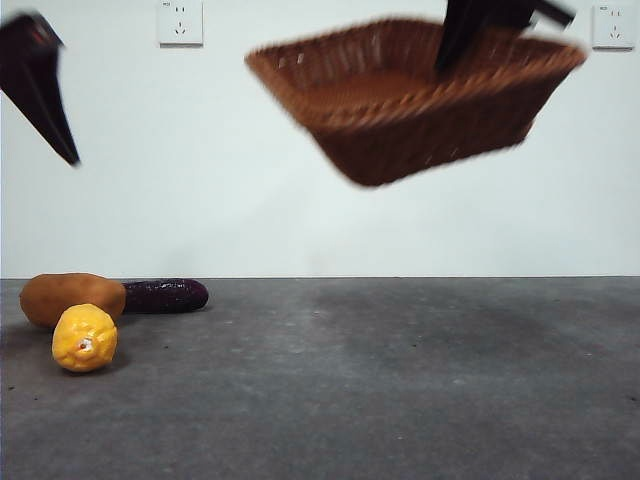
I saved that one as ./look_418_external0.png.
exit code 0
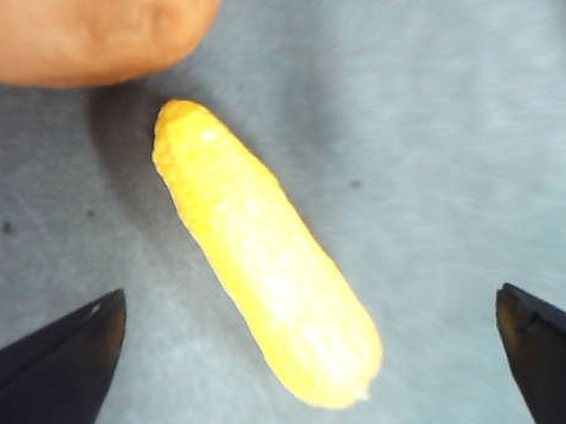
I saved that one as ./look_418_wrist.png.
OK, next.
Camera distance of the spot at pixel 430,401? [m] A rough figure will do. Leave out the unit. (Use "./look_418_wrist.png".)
0.27

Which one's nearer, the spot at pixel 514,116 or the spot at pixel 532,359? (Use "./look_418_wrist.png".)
spot at pixel 532,359

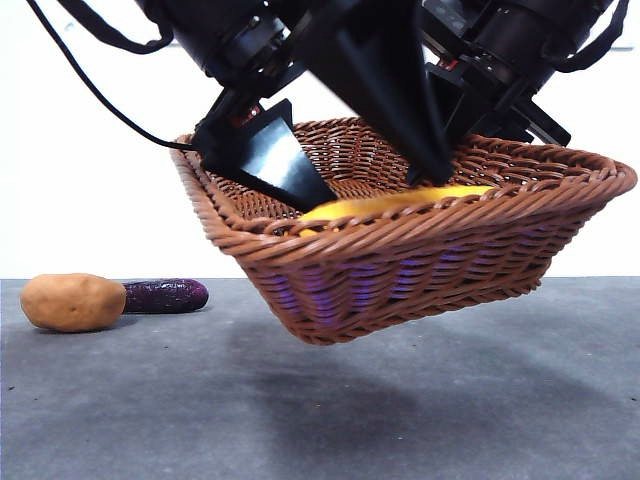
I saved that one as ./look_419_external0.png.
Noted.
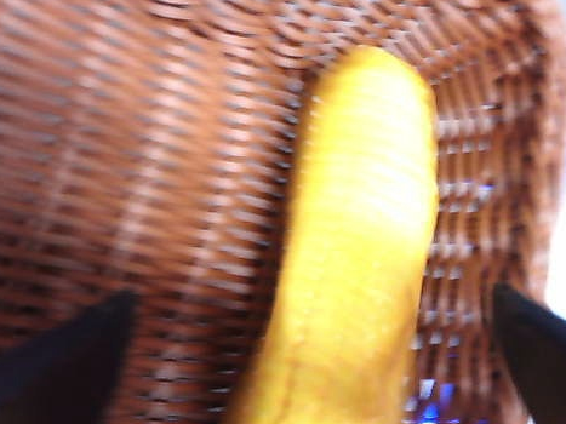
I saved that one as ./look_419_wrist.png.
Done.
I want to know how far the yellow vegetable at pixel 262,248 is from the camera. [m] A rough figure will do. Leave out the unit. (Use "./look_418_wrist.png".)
0.20

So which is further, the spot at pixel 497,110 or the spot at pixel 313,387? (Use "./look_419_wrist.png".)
spot at pixel 497,110

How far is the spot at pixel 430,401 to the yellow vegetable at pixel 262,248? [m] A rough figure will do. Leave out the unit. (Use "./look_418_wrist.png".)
0.13

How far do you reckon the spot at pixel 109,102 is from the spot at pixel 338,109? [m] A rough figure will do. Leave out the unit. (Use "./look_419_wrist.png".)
0.06

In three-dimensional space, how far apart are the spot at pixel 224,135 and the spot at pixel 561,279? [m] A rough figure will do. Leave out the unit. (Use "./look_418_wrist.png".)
0.21

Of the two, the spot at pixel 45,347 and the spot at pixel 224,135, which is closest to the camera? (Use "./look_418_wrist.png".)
spot at pixel 45,347

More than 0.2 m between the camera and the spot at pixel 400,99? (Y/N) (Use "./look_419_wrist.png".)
N.

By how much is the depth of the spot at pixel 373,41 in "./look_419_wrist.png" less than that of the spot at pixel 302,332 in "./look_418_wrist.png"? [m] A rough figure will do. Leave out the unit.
0.05

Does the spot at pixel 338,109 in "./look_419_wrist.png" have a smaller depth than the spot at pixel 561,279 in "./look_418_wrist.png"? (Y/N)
Y.

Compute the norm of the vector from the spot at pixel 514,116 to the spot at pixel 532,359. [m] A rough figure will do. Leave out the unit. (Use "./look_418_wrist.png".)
0.22

